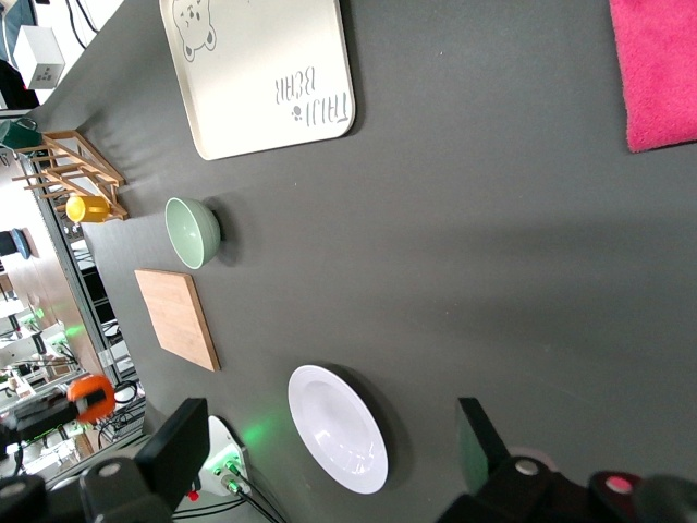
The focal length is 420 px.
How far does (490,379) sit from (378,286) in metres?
0.174

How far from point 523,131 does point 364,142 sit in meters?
0.183

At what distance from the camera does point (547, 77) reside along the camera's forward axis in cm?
33.5

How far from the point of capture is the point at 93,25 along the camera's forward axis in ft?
2.948

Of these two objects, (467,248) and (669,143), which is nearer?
(669,143)

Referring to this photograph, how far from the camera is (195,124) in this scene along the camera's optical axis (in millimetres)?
710

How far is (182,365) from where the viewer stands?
1.185 m

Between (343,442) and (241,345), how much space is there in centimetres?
31.0

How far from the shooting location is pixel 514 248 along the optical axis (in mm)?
400

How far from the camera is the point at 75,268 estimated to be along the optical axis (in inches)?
80.25

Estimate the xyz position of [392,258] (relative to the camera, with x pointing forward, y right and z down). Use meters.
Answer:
(0.512, 0.049, -0.005)

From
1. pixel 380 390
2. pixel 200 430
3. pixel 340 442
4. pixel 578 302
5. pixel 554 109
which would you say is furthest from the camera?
pixel 340 442

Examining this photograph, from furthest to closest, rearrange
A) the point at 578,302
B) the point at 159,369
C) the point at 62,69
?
the point at 159,369 > the point at 62,69 > the point at 578,302

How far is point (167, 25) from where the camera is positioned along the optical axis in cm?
68.1

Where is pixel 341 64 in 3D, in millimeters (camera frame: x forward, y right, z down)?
(467, -12, -221)

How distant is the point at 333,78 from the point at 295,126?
94 mm

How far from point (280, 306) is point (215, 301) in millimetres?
243

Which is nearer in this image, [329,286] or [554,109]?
[554,109]

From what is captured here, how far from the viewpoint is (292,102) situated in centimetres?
54.0

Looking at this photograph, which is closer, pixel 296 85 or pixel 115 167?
pixel 296 85

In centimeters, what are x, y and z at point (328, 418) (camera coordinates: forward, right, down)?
(71.0, -4.0, 26.3)

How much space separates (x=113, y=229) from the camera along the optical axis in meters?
1.218

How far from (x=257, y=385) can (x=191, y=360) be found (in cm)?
29.0
